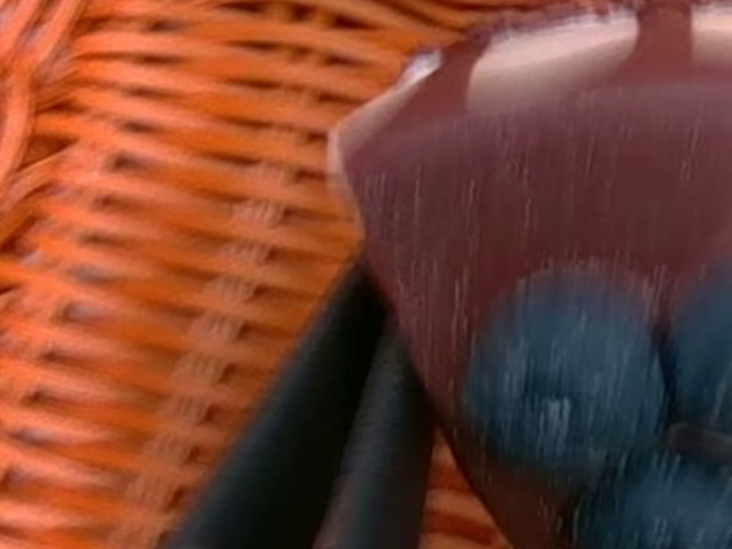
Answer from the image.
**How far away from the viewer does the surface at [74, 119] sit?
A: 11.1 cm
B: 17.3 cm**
B

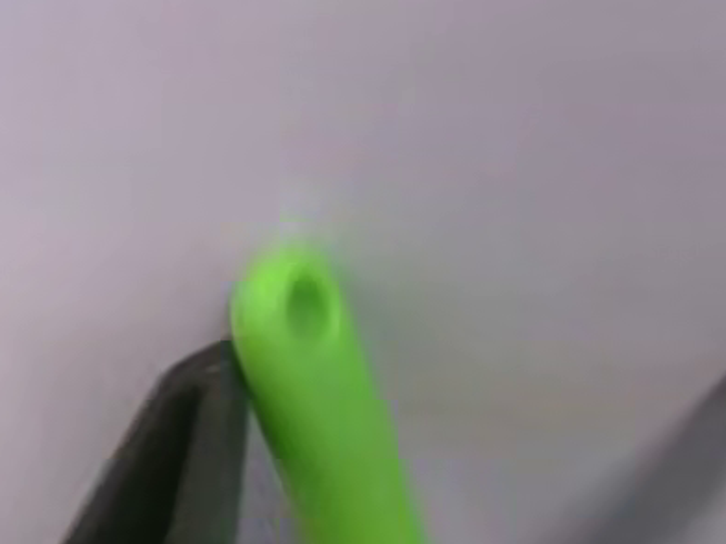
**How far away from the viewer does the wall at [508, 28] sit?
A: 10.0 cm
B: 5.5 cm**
A

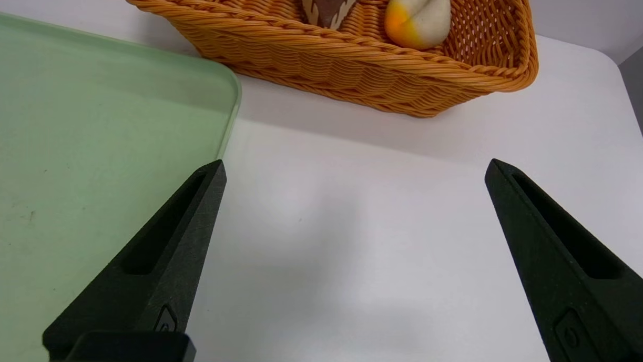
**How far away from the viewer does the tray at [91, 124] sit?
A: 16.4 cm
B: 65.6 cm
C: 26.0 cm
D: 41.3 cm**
C

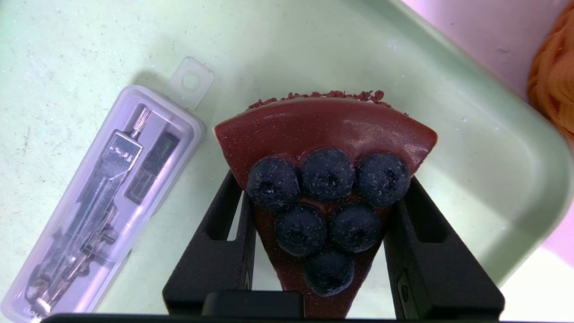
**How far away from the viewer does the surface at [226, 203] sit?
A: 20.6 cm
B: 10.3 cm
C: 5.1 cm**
B

